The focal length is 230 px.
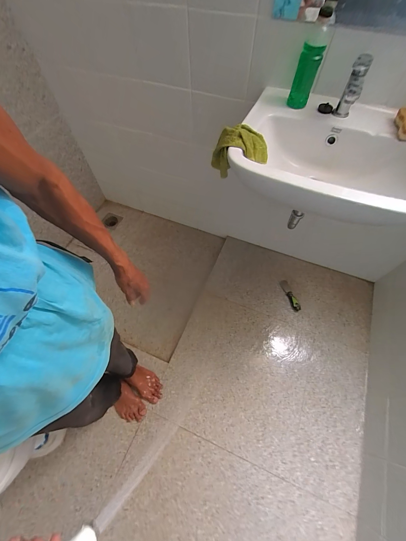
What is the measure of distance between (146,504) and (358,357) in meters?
1.056

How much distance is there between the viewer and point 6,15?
863mm

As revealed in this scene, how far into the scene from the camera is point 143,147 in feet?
3.923

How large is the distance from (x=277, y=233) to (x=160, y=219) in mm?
763

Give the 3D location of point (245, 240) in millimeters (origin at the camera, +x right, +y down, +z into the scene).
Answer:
(270, -190, 1472)

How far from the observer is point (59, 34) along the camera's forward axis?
2.843ft

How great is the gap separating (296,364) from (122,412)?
79.0cm

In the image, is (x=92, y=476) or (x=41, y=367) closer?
(x=41, y=367)

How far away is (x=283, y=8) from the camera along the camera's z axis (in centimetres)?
59.5

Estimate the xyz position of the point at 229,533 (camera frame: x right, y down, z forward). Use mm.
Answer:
(94, 917, 810)

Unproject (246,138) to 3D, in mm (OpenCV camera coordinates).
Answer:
(109, -326, 575)

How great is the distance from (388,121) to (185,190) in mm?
955

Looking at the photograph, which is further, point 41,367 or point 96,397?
point 96,397

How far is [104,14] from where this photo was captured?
753 millimetres

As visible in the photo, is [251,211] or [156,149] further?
[251,211]

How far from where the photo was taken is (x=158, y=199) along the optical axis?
149.8 cm

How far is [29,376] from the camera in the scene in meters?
0.309

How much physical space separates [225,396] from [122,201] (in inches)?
53.17

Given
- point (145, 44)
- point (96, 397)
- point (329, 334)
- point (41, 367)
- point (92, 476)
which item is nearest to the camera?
point (41, 367)

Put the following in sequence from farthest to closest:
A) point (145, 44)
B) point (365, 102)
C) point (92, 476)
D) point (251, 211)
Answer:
point (251, 211) → point (92, 476) → point (145, 44) → point (365, 102)

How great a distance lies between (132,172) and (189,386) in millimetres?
1199

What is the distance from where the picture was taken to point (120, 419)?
37.93 inches

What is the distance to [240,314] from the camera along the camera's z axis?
1.185 meters
